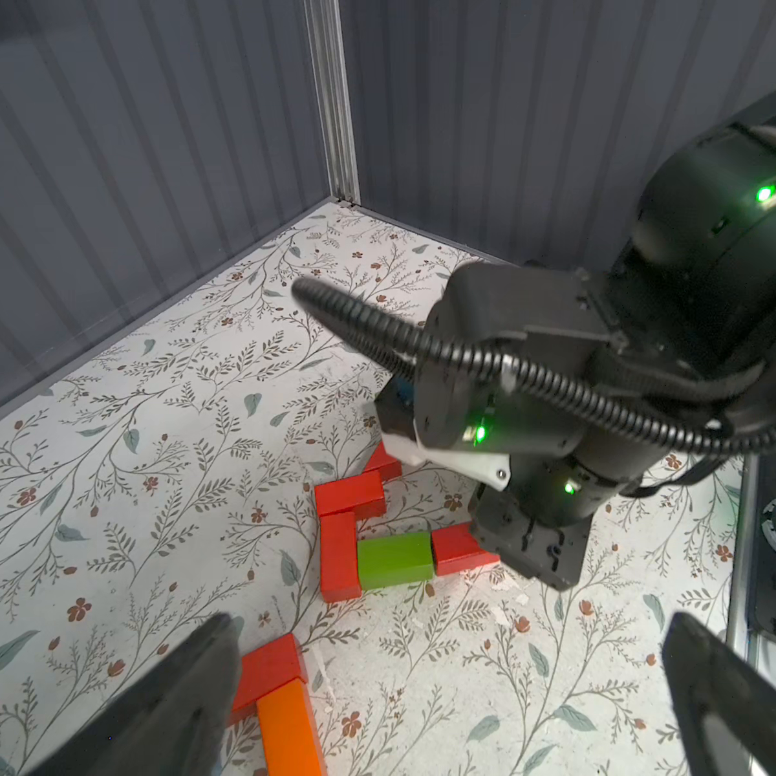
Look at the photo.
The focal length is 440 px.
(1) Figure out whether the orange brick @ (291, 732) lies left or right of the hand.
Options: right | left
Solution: left
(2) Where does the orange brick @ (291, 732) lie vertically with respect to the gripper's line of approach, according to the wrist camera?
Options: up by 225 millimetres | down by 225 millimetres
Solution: down by 225 millimetres
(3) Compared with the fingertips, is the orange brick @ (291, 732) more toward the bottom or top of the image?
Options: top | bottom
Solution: bottom
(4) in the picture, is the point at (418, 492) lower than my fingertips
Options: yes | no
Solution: no
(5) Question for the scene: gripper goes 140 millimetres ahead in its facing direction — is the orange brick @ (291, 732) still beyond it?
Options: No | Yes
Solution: No
